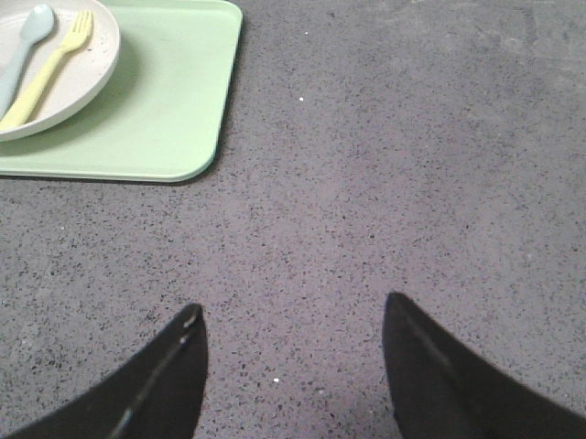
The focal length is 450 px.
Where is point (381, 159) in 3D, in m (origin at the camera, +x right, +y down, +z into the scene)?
(0.078, -0.042, 0.386)

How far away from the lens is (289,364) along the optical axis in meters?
0.282

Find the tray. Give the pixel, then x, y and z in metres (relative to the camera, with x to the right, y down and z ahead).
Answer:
[166, 110], at (-0.115, -0.092, 0.420)

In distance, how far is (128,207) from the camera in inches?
13.99

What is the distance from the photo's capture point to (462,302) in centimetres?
30.8

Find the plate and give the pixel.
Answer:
[87,77]

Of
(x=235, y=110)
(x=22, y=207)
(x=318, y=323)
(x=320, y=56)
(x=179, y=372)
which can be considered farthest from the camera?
(x=320, y=56)

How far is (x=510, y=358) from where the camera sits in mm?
285

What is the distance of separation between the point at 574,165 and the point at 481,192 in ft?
0.295

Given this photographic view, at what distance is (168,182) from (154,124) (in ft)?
0.228

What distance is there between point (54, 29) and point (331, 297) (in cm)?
40.9

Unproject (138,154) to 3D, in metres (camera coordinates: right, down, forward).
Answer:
(-0.129, -0.047, 0.386)

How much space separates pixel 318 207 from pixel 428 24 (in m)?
0.288

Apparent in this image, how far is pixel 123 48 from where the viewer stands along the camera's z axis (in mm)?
477

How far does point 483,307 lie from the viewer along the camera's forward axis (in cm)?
30.5

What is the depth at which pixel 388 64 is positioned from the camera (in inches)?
18.28

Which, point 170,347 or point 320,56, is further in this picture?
point 320,56

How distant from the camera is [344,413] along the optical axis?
0.871ft

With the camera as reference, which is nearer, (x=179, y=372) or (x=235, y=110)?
(x=179, y=372)
